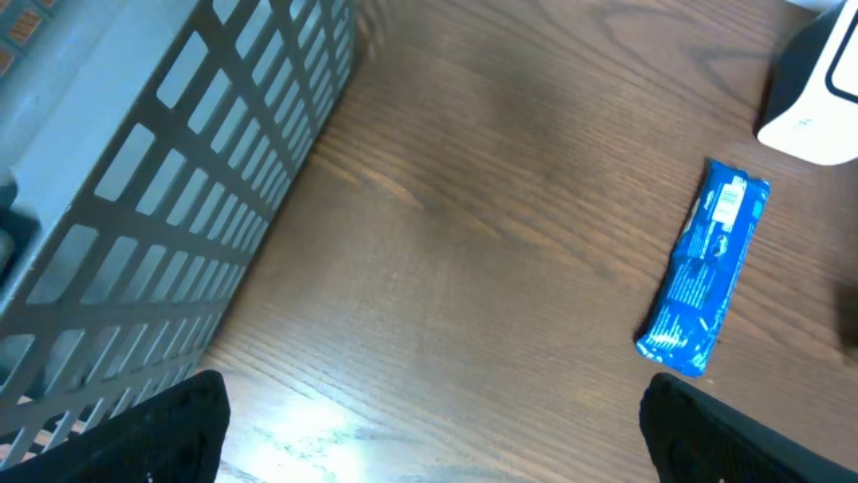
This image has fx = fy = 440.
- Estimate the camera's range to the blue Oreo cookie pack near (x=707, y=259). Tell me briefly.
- The blue Oreo cookie pack near (x=707, y=259) has a depth from the camera of 371 mm.
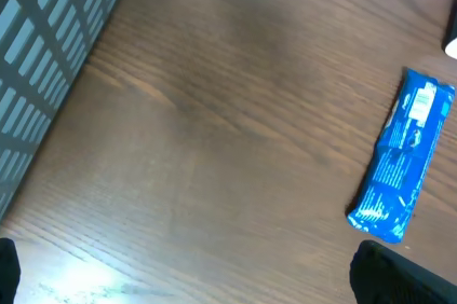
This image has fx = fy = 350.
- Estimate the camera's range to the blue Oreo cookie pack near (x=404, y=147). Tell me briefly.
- The blue Oreo cookie pack near (x=404, y=147) has a depth from the camera of 372 mm.
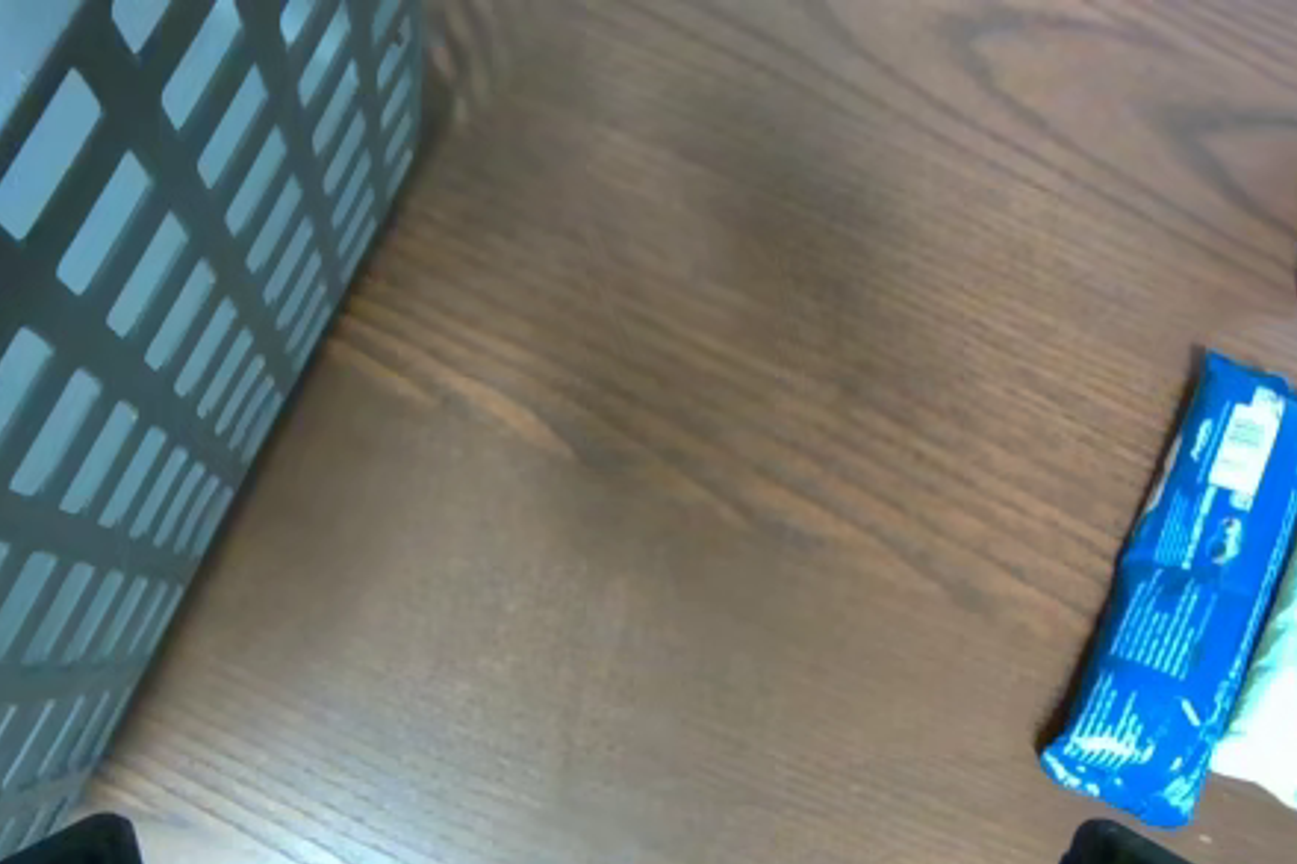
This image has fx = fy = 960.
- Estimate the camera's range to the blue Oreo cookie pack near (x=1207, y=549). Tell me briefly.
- The blue Oreo cookie pack near (x=1207, y=549) has a depth from the camera of 373 mm.
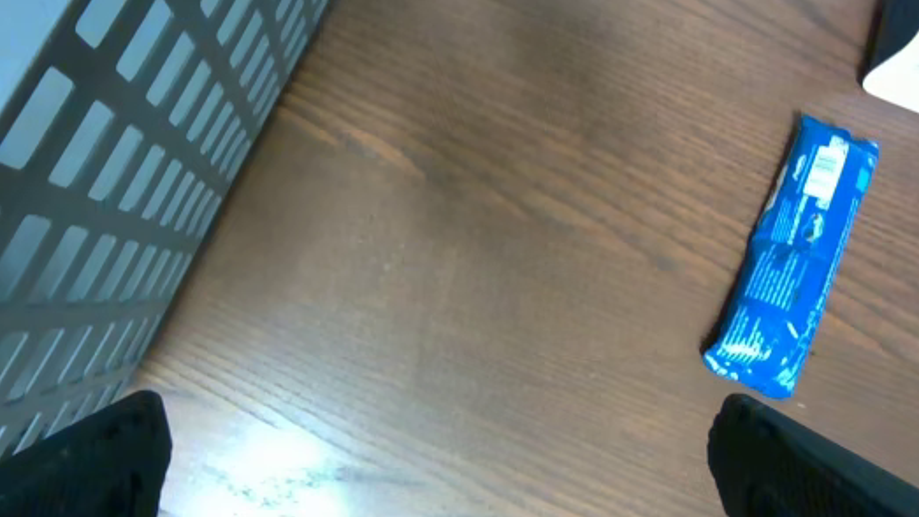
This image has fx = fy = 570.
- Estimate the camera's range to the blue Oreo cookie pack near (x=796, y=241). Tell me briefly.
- The blue Oreo cookie pack near (x=796, y=241) has a depth from the camera of 372 mm.
